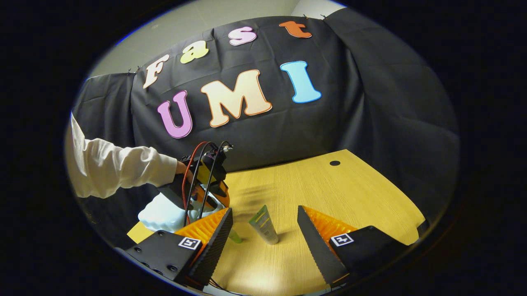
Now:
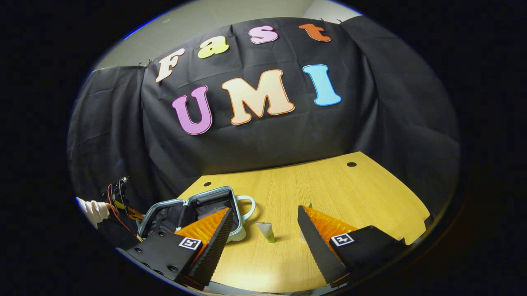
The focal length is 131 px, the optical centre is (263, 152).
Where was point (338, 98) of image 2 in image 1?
[318, 94]
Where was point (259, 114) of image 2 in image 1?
[236, 115]
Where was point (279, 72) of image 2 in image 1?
[256, 72]
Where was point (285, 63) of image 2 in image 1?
[262, 62]
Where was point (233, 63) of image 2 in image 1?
[212, 67]
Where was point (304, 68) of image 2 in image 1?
[282, 66]
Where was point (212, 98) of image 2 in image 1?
[192, 102]
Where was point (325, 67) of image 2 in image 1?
[304, 63]
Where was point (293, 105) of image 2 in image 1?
[271, 104]
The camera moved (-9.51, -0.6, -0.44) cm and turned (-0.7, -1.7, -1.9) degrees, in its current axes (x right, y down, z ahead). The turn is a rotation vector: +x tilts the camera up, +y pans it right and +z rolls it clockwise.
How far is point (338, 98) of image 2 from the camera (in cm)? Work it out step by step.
In image 1: (318, 94)
Lens distortion: too large to triangulate
Depth ~ 60.9 cm
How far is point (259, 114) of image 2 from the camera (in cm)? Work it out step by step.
In image 1: (236, 115)
Lens distortion: too large to triangulate
Depth ~ 67.9 cm
